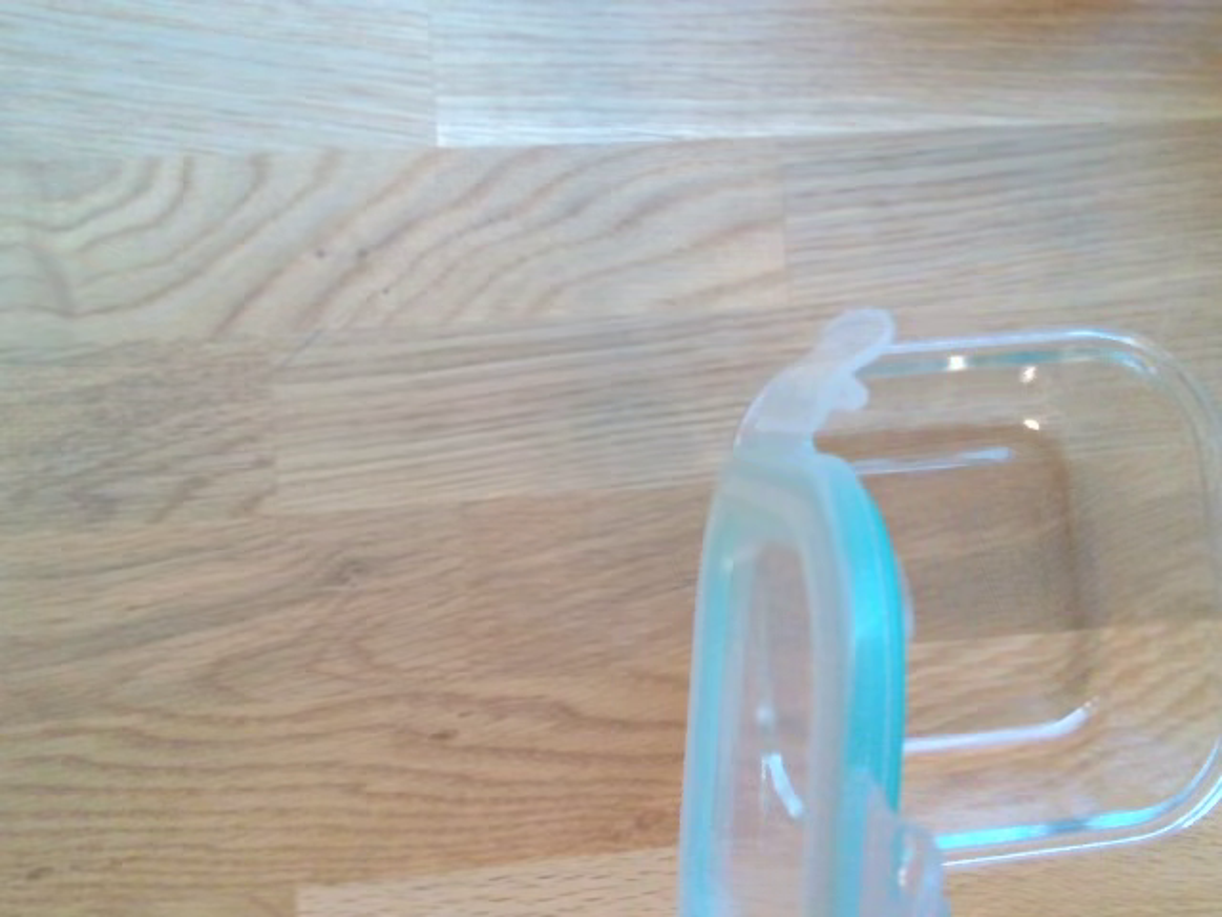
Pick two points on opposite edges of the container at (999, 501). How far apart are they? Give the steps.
Real size ≈ 15.2 cm
Opposite edges: (951, 341), (951, 864)
Size in the image = 864 − 341 = 523 px
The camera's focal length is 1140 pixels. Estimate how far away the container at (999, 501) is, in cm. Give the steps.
Depth = focal length × real size / size in the image = 1140 × 15.2 / 523 = 33.1 cm
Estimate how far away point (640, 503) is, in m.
0.329
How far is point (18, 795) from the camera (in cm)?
30.5
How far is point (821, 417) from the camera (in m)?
0.335
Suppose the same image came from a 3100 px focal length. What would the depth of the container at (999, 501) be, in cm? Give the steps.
Depth = focal length × real size / size in the image = 3100 × 15.2 / 523 = 90.1 cm
